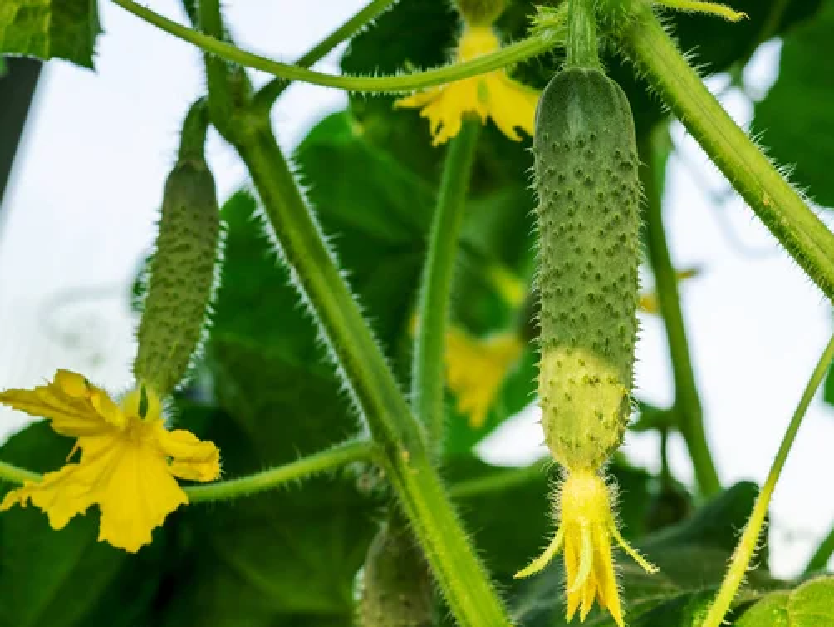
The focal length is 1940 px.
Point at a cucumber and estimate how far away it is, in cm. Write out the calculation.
Location: (587, 265)
Endpoints: (587, 69), (587, 468)
Apparent span = 468 − 69 = 399 px
Real span ≈ 8.3 cm
Depth = focal length × real span / apparent span = 1940 × 8.3 / 399 = 40.4 cm
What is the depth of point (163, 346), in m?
0.451
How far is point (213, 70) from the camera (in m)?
0.470
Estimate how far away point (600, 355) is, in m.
0.398
